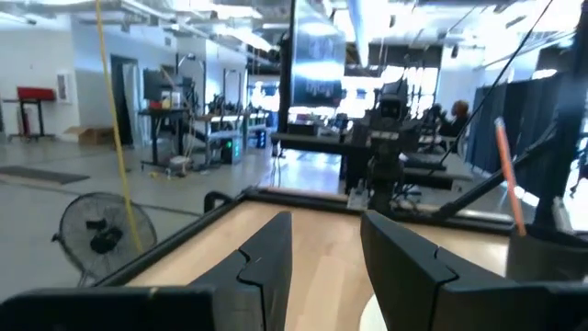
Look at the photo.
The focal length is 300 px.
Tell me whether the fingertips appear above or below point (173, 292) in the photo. above
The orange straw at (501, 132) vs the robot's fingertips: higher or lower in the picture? higher
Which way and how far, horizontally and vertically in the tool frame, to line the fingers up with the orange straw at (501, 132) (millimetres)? 270 right; 37 down
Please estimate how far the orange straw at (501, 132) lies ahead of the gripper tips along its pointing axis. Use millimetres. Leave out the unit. 303
